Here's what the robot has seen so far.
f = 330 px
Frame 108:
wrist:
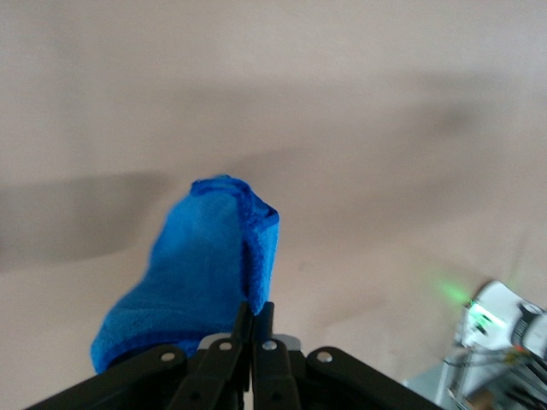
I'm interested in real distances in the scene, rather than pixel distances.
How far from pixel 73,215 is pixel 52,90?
152 millimeters
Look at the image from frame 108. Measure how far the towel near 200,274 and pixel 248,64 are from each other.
364 millimeters
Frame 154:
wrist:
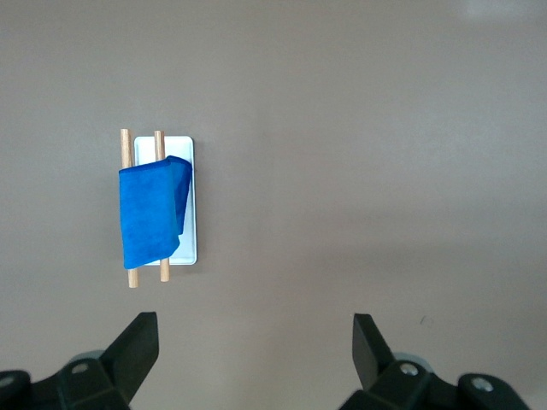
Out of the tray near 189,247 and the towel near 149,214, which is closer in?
the towel
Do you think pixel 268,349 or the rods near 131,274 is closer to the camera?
the rods near 131,274
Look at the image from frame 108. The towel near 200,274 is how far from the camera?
181 millimeters
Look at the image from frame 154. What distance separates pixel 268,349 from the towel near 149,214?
362 millimeters
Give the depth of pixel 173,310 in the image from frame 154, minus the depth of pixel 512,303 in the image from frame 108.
-289 millimeters
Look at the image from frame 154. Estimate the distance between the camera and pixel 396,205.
641 millimeters
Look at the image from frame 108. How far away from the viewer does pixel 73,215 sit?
423 millimeters
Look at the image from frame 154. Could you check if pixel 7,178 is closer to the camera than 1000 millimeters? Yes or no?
yes
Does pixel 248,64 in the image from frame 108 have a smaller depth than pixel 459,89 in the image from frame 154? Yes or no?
yes
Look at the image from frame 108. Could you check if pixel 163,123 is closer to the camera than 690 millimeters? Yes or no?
yes
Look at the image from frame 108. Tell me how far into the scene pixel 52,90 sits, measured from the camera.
370 millimeters
